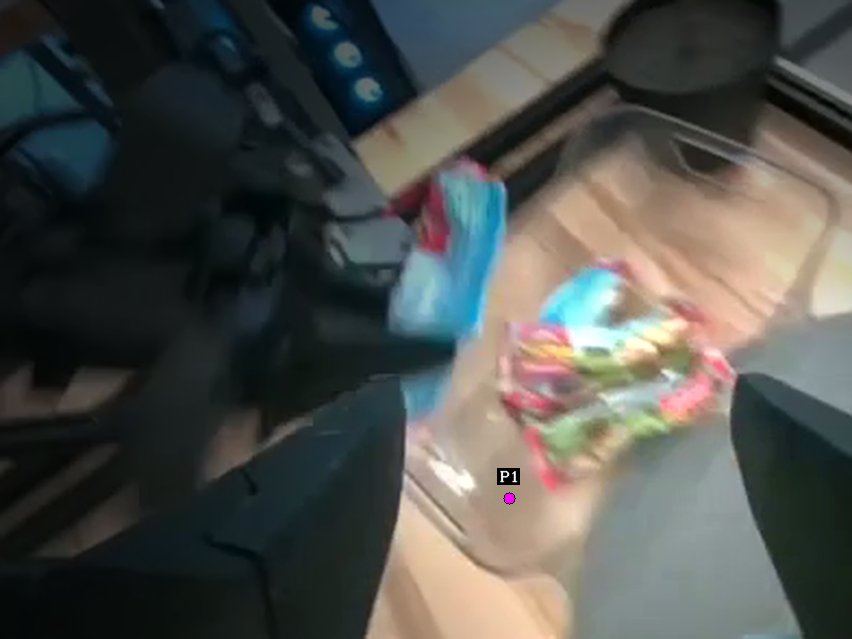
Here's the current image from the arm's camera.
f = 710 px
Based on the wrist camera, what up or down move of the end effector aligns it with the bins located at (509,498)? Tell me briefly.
Around 213 mm down, I think.
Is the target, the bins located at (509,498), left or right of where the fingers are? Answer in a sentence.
It's left for the bins located at (509,498).
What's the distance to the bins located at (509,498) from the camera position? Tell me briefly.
About 433 mm from the camera.
